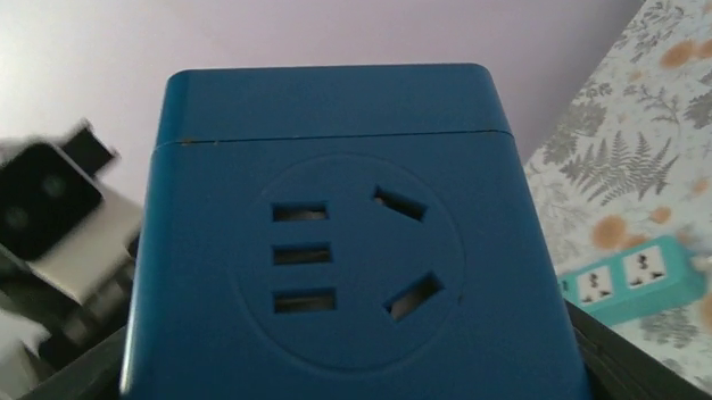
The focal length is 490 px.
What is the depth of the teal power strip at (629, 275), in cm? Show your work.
Actual span ≈ 5.7 cm
Edge pixels: (620, 252), (645, 315)
Span in pixels = √((645 - 620)² + (315 - 252)²) = 68 px
Depth = focal length · actual span / span in pixels = 490 · 5.7 / 68 = 41.1 cm
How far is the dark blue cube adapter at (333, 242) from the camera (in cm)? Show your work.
Actual span ≈ 5.4 cm
Edge pixels: (141, 242), (543, 242)
Span in pixels = 543 - 141 = 402 px
Depth = focal length · actual span / span in pixels = 490 · 5.4 / 402 = 6.6 cm
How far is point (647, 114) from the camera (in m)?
0.564
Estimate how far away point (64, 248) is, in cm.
20.2
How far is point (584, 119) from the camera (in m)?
0.656
